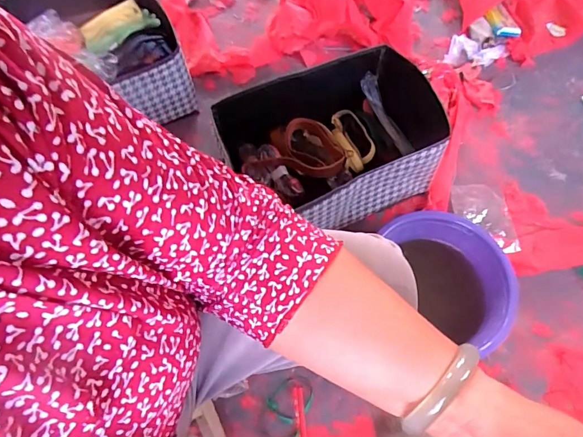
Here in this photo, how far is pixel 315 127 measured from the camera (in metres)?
0.960

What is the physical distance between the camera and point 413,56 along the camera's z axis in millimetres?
1126

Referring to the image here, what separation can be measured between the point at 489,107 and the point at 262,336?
3.266 feet

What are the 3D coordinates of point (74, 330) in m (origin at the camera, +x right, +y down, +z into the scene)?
(-0.112, 0.058, 0.217)

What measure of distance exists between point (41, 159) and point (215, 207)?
109 millimetres

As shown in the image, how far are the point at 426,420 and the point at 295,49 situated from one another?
1081mm

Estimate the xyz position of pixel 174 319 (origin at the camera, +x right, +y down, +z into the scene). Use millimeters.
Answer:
(-80, 70, 284)

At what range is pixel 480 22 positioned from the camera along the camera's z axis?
43.87 inches

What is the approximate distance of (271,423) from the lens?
2.451ft

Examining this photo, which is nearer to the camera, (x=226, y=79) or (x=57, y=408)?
(x=57, y=408)

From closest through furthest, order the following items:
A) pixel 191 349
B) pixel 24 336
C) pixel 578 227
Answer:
pixel 24 336 → pixel 191 349 → pixel 578 227

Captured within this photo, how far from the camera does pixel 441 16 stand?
1.213 m

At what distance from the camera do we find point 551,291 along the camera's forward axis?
2.733 ft

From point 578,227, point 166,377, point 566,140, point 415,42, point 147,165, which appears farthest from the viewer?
point 415,42

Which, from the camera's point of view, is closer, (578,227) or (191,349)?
(191,349)

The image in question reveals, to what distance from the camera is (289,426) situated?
741mm

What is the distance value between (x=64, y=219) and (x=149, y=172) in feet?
0.185

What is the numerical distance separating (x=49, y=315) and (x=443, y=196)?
875 millimetres

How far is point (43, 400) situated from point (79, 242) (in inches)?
3.00

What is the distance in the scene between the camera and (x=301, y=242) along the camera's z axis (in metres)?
0.308

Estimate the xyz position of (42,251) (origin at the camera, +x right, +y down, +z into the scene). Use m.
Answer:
(-0.113, 0.016, 0.196)

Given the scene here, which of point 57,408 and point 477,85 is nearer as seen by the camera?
point 57,408

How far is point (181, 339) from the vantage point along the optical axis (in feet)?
0.963
